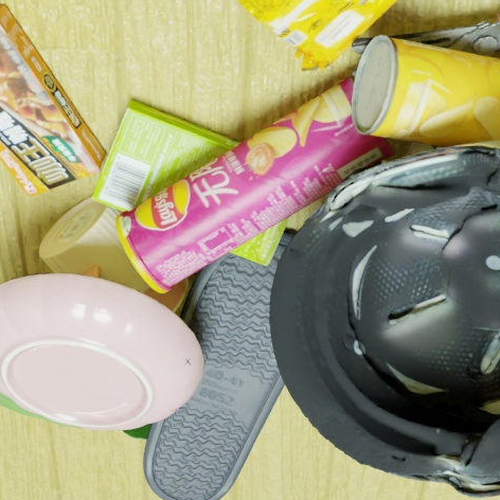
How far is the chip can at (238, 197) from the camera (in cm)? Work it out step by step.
Edges: (130, 262), (354, 124)
Actual size across the line of sight ≈ 20.0 cm
Size in the image = √((354 - 130)² + (262 - 124)²) = 263 px
Focal length ≈ 970 px
Depth = focal length × actual size / size in the image = 970 × 20.0 / 263 = 73.8 cm
